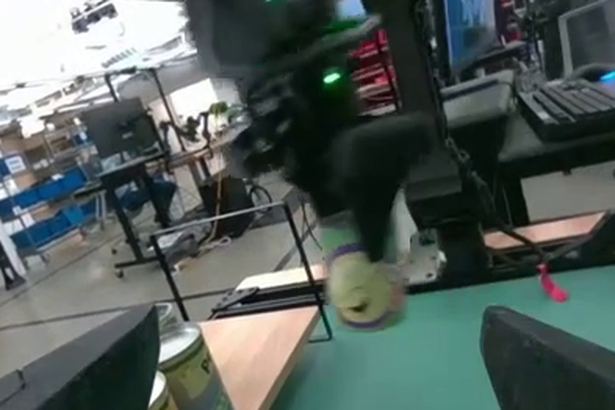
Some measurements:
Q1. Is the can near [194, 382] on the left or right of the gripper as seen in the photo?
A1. left

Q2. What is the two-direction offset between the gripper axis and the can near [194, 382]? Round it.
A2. left: 7 cm, down: 18 cm

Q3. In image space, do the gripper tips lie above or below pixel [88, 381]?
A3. above

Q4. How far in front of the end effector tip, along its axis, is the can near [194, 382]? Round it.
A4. 22 cm

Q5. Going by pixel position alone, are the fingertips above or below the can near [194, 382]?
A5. above

